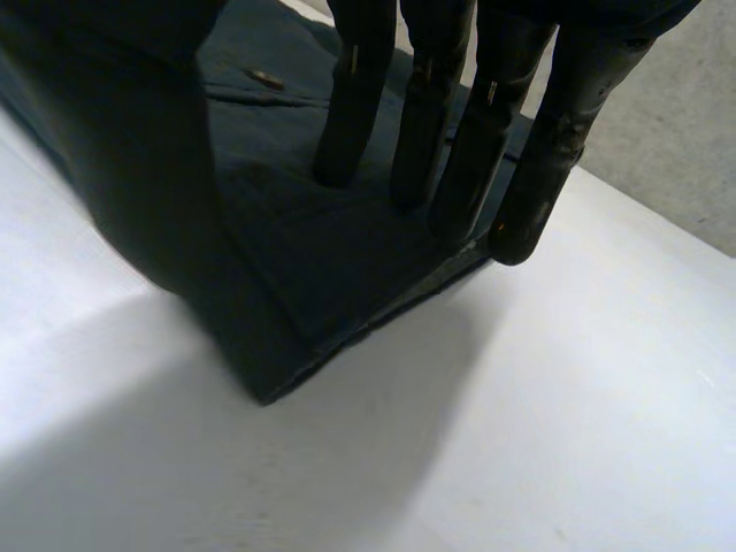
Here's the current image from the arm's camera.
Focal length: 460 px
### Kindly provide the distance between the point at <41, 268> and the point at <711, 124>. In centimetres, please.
59.8

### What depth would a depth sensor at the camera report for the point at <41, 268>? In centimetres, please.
12.2

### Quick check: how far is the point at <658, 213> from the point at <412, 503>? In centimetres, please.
54.5

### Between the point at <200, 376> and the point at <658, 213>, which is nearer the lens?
point at <200, 376>

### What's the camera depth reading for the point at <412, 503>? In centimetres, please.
11.0

